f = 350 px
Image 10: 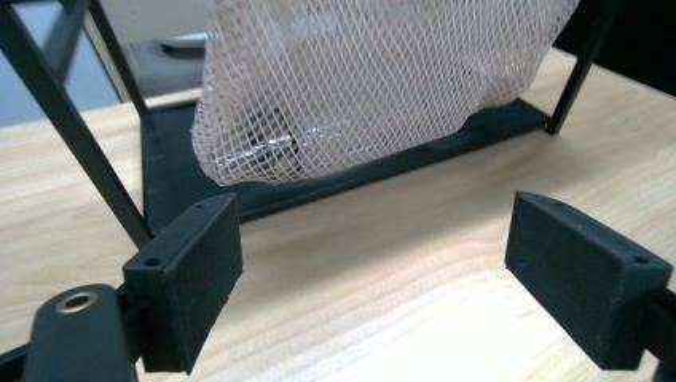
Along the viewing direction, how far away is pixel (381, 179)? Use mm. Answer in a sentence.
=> I'd estimate 303 millimetres.
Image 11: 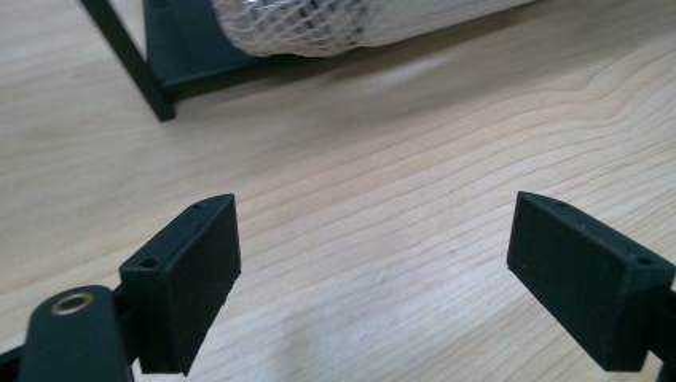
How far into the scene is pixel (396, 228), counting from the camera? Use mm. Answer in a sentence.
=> I'd say 159 millimetres.
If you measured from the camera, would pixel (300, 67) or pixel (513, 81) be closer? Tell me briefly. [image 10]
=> Pixel (300, 67), I think.
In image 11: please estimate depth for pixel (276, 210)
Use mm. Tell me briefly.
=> About 168 millimetres from the camera.
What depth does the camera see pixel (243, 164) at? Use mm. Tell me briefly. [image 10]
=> Looks like 224 millimetres.
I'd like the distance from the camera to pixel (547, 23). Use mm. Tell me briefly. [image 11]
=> About 244 millimetres from the camera.
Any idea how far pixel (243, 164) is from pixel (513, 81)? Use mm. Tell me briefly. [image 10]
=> About 221 millimetres.
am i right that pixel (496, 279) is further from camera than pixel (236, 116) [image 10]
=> yes
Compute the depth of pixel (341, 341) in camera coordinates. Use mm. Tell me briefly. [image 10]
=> Estimated at 206 millimetres.
